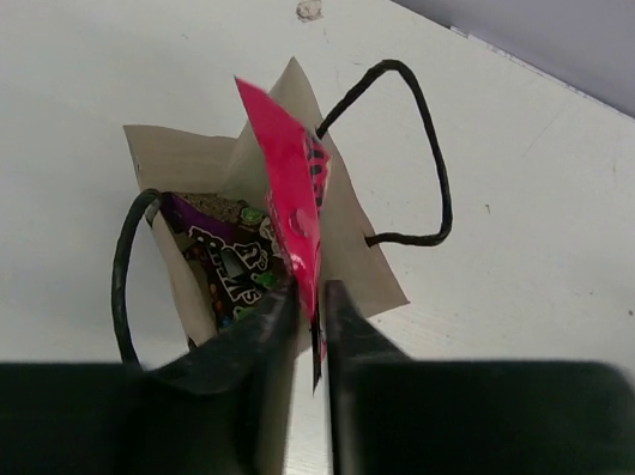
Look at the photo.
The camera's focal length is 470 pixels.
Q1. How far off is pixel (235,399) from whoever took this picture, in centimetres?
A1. 6.3 centimetres

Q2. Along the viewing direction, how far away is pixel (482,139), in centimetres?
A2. 49.0 centimetres

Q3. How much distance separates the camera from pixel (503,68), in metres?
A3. 0.507 metres

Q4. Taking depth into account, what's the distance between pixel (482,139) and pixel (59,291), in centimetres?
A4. 42.4 centimetres

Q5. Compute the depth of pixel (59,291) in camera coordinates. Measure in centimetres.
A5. 38.4 centimetres

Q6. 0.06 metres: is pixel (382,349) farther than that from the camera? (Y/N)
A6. Y

